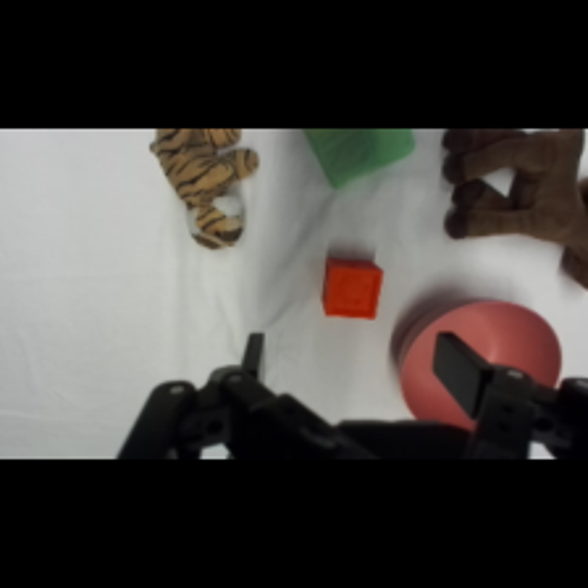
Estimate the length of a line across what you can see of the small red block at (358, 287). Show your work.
Real span ≈ 6.3 cm
Opposite edges: (323, 283), (380, 291)
Span in pixels = √((380 - 323)² + (291 - 283)²) = 58 px
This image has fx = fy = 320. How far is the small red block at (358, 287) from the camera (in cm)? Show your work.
Depth = focal length × real span / span in pixels = 320 × 6.3 / 58 = 34.8 cm
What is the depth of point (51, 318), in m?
0.414
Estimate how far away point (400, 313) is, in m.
0.404
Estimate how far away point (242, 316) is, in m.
0.409
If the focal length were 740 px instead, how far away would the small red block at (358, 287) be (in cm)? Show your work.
Depth = focal length × real span / span in pixels = 740 × 6.3 / 58 = 80.4 cm
